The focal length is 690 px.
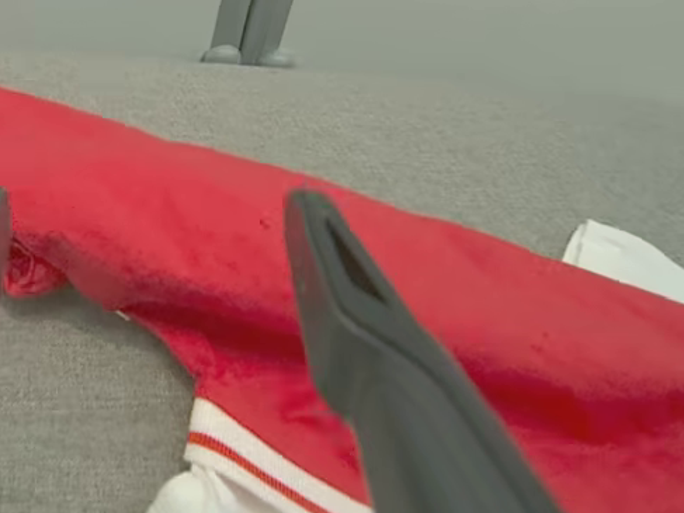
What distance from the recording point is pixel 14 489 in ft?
0.566

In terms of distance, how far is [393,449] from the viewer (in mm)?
77

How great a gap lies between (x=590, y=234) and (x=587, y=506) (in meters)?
0.157

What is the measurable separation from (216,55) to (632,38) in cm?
49.5

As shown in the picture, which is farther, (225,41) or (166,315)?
(225,41)

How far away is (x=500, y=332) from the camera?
0.760 feet

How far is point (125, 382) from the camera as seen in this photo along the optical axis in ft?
0.679

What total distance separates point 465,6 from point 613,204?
1.499 ft

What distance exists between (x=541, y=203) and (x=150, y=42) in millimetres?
445

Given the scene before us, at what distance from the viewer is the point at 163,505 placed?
0.169 meters

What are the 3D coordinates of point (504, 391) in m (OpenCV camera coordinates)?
(0.045, 0.038, 0.225)

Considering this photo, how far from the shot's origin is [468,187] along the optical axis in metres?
0.352

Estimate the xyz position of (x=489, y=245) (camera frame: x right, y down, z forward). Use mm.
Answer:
(53, -6, 284)

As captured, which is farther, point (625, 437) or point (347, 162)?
point (347, 162)

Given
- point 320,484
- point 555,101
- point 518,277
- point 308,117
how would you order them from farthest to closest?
point 555,101, point 308,117, point 518,277, point 320,484

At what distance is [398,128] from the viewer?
38.5 centimetres

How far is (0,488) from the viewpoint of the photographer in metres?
0.171

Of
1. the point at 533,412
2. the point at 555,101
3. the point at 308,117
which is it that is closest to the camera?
the point at 533,412

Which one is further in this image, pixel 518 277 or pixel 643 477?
pixel 518 277

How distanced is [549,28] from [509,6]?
6.7cm

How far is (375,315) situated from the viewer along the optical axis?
86 mm

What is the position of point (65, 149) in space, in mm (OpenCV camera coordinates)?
(-97, -38, 230)
